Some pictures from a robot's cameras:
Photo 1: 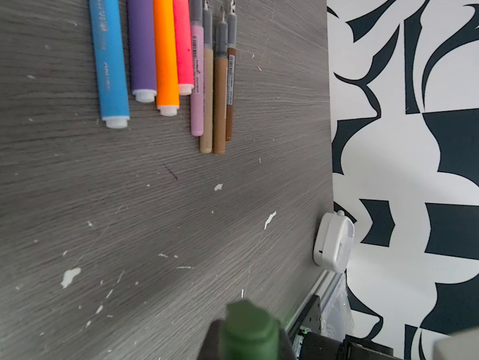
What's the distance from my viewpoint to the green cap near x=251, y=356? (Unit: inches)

2.6

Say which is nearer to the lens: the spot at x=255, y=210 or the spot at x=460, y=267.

spot at x=255, y=210

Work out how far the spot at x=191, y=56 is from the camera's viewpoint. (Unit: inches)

8.2

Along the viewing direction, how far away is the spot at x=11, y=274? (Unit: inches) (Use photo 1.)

5.3

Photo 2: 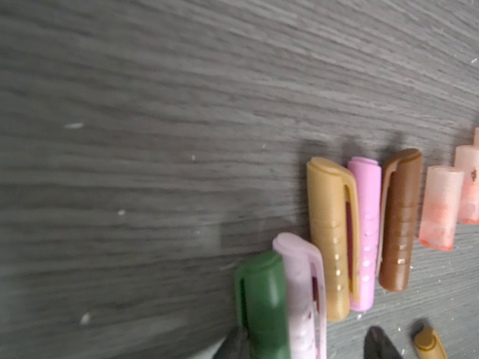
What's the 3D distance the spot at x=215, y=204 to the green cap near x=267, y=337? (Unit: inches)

1.7

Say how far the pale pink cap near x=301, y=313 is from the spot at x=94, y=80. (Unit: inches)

3.4

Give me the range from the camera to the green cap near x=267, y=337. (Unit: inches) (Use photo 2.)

3.7

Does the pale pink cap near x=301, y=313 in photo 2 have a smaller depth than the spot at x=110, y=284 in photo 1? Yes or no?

Yes.

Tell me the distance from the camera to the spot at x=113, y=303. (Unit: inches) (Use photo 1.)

7.0

